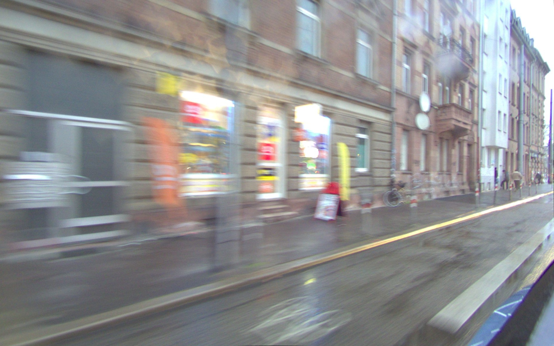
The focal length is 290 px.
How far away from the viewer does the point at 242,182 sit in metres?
7.45

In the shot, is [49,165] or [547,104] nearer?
[49,165]

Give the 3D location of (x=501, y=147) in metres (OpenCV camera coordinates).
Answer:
(19.41, -1.81, 24.43)

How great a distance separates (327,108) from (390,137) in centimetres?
415

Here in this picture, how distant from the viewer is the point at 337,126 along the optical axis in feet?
32.4

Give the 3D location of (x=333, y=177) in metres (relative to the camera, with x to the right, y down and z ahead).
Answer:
(2.07, 0.26, 9.89)

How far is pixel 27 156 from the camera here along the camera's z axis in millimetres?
4857

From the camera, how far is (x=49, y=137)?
16.4 ft

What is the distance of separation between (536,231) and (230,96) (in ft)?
27.8

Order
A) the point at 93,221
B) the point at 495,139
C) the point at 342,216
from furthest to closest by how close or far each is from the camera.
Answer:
the point at 495,139 > the point at 342,216 > the point at 93,221

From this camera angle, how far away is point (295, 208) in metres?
8.56

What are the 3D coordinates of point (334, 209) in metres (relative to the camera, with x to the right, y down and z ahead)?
(1.74, 1.08, 8.13)

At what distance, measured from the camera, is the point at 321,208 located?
843 cm

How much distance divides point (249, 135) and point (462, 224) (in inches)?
269

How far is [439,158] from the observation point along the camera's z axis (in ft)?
52.5

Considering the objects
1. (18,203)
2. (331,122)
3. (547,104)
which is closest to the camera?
(18,203)

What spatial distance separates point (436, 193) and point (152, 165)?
14.6 m

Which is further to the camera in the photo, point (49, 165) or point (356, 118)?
point (356, 118)

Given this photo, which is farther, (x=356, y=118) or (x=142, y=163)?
(x=356, y=118)

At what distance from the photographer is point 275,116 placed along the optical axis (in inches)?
336

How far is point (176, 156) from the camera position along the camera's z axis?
626 centimetres

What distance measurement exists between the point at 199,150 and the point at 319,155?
15.7 ft

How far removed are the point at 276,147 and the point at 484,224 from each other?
21.5 ft
